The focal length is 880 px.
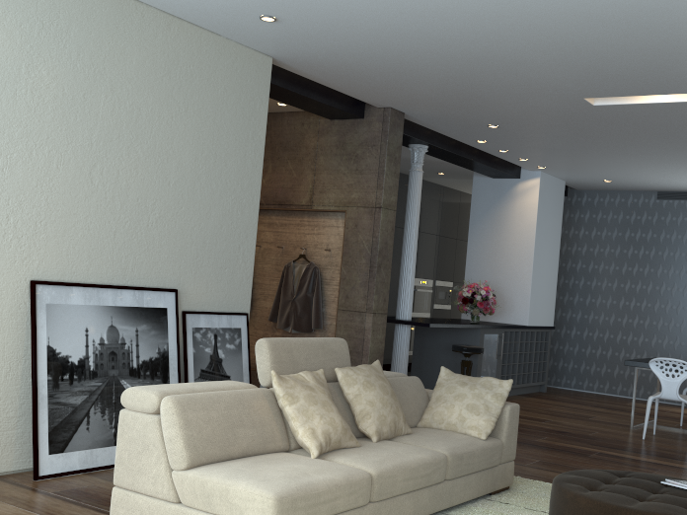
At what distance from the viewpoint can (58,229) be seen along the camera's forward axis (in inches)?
210

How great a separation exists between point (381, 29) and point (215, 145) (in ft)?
4.88

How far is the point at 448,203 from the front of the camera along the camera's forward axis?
14268 mm

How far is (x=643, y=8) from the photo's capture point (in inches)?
196

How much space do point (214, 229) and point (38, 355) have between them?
68.1 inches

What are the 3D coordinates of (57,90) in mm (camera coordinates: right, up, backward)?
(-1704, 998, -5280)

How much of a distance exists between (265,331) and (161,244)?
3.26 m

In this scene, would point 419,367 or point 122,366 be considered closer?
point 122,366

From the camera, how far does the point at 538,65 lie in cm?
641

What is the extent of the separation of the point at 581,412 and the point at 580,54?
5.48 m

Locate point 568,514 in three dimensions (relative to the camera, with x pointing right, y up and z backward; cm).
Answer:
(110, -126, -426)

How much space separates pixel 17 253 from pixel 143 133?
122 cm

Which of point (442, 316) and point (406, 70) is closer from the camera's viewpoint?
point (406, 70)

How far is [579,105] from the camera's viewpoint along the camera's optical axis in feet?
24.7

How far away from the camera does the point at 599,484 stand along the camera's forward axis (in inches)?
176

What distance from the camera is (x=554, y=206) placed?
39.4 feet

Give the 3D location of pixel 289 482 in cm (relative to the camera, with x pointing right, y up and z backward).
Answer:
(-24, -99, -384)

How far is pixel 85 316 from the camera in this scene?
5470 millimetres

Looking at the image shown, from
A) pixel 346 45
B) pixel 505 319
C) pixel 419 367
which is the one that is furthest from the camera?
pixel 505 319

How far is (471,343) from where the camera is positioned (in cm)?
1046

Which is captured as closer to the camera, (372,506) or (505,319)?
(372,506)

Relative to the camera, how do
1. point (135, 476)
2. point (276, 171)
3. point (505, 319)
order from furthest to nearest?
point (505, 319), point (276, 171), point (135, 476)

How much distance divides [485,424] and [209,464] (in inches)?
81.3
